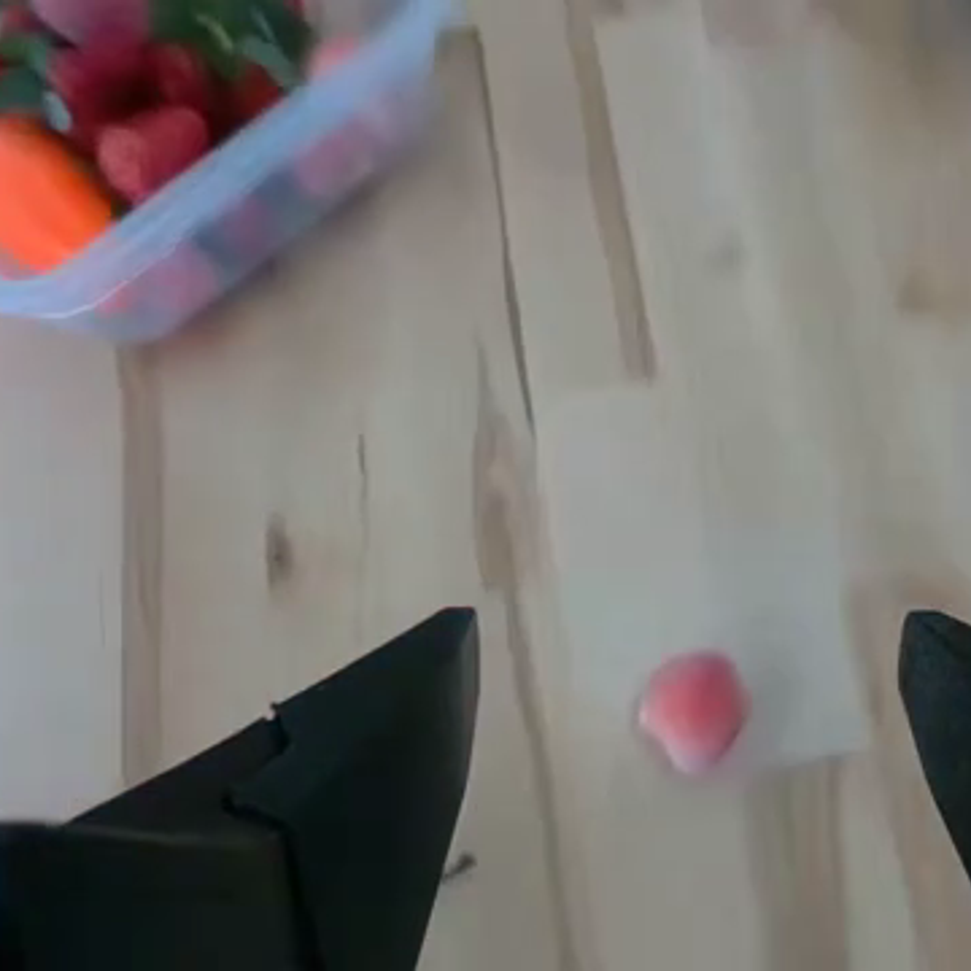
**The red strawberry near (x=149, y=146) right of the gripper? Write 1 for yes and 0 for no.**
0

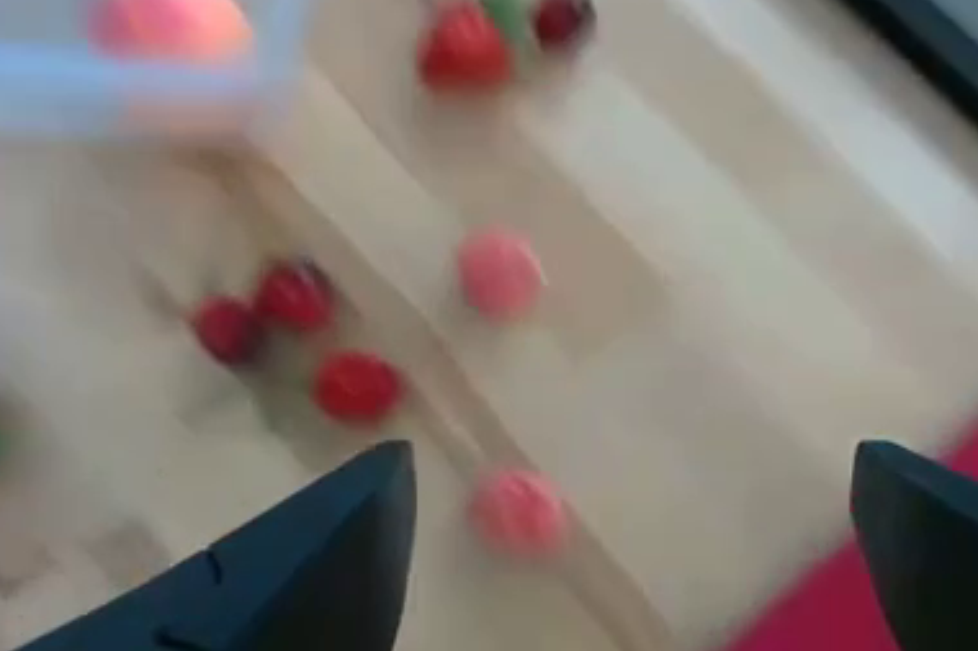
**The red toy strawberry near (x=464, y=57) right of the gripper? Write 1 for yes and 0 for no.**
0

